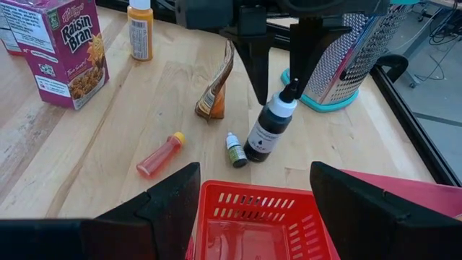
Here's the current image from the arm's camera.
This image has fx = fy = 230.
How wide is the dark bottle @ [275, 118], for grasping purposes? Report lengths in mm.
34 millimeters.
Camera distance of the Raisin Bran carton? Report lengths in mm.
214 millimeters.
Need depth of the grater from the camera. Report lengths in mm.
344 millimeters.
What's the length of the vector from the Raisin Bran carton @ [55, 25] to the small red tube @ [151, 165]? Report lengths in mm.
160 millimeters.
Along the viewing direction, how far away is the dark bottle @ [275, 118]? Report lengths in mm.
259 millimeters.
